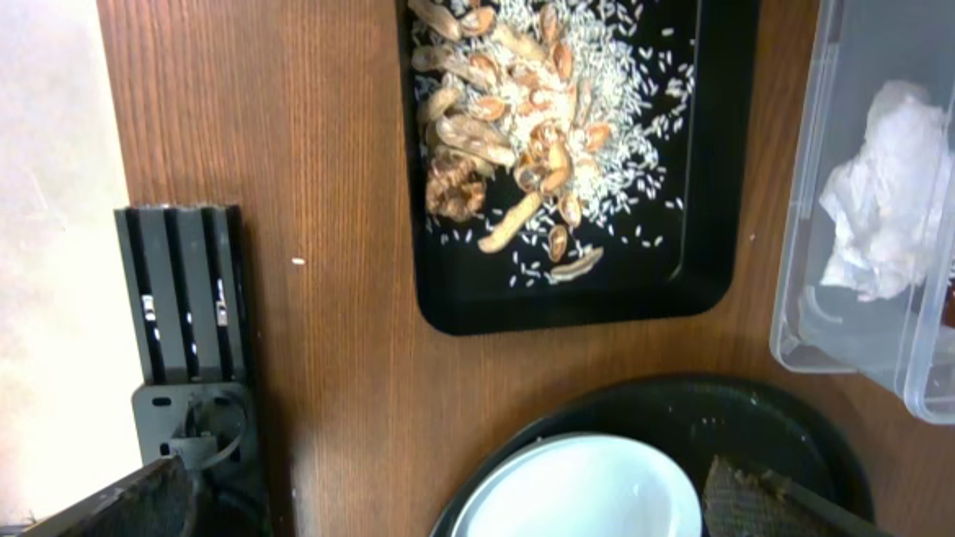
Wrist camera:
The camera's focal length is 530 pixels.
The left/right gap between the gripper fingers and the shallow black tray at column 645, row 283 measures 126 millimeters to the right.
Moving straight along its axis, the tool tip reaches the level of the shallow black tray at column 645, row 283 after 245 millimeters.
